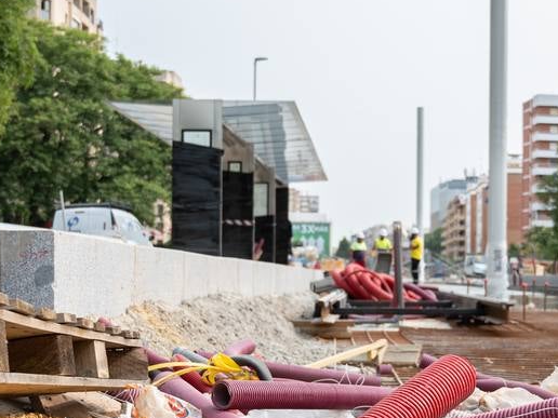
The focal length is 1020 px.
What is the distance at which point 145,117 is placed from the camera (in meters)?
26.3

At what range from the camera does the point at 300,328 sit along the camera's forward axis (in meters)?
16.8

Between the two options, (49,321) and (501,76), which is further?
(501,76)

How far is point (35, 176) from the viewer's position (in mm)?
44638

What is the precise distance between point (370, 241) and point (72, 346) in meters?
42.9

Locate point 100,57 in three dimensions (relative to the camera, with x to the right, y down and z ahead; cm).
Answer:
(-844, -714, 5005)

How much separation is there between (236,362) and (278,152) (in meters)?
25.5

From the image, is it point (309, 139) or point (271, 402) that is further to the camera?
point (309, 139)

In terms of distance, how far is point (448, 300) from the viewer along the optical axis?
22865mm

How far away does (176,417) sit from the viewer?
4771 millimetres

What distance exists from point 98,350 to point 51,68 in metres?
45.2

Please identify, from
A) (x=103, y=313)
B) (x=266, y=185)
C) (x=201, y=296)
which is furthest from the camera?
(x=266, y=185)

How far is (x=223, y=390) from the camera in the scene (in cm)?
506

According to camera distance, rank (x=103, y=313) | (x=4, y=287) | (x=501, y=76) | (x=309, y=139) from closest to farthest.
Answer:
(x=4, y=287), (x=103, y=313), (x=501, y=76), (x=309, y=139)

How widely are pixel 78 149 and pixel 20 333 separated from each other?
4221 centimetres

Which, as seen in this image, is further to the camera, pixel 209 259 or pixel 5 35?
pixel 5 35

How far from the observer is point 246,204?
2722cm

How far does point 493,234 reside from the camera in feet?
63.8

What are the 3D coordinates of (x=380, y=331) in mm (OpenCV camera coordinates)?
(1688, 2041, 16799)

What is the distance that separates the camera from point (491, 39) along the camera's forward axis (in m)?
20.3

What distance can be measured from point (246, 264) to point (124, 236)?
8400mm

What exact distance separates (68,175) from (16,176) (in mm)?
2134

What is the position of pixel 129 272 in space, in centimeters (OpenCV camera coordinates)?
(-137, 60, 950)
